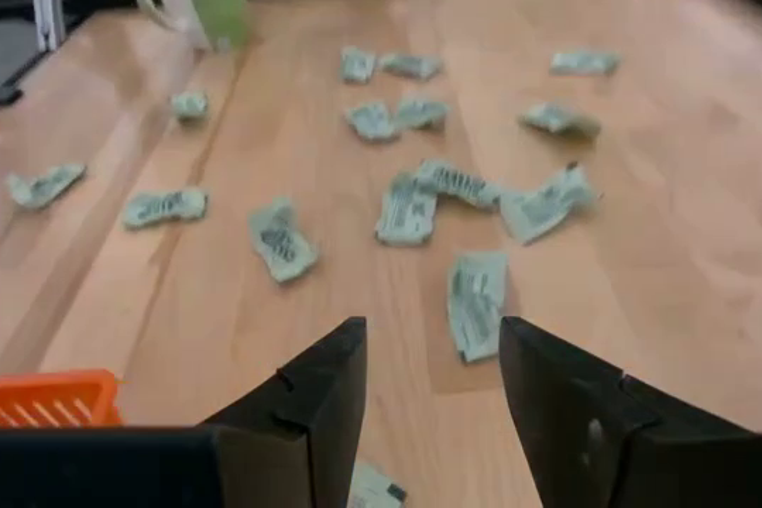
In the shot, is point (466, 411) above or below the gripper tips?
below
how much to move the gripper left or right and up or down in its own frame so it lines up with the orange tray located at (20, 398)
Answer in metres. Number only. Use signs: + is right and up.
-0.132, -0.040
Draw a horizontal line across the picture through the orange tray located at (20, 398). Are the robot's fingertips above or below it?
above
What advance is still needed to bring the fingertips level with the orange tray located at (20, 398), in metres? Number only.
0.028
